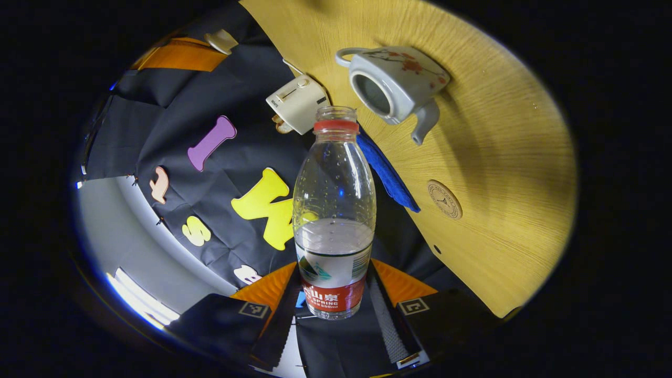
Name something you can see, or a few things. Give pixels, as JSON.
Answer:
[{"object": "teapot", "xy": [394, 83]}, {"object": "round coaster", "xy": [445, 199]}, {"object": "wooden table", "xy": [504, 157]}]

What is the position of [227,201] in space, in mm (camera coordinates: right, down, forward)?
(-506, 55, 662)

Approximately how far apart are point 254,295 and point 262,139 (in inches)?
24.56

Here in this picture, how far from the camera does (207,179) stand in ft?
1.981

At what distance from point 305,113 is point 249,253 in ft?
2.663

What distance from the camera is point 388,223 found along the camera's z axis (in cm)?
63.4

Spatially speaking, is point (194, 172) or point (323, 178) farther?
point (194, 172)

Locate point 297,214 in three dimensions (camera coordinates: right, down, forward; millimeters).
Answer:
(-24, 17, 102)

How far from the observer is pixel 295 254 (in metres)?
0.732

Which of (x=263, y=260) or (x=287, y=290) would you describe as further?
(x=263, y=260)

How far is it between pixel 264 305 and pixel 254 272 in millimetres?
983

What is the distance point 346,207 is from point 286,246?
726mm

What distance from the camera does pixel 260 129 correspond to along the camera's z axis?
56.0 centimetres

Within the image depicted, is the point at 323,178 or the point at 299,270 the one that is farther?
the point at 299,270

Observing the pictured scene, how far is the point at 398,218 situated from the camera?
2.071 feet

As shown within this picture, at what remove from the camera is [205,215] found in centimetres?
68.9

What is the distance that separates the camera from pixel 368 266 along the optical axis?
12.5 cm

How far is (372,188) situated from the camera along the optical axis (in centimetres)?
10.5
